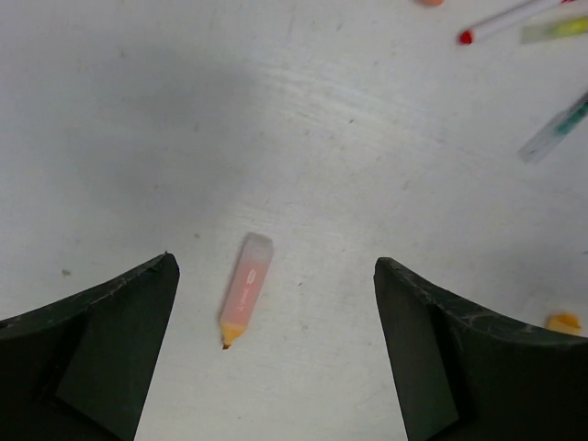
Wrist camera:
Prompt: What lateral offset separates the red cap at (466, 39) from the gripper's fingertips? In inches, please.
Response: 5.1 inches to the right or so.

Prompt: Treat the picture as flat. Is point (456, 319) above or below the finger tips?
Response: In the picture, point (456, 319) is below the finger tips.

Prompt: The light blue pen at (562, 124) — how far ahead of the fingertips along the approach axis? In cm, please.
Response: About 16.0 centimeters along the axis.

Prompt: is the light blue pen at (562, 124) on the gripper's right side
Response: yes

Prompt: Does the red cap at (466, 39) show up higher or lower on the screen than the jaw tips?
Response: The red cap at (466, 39) is higher in the 2D image.

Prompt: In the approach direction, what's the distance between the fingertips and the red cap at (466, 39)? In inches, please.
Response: About 7.0 inches along the axis.

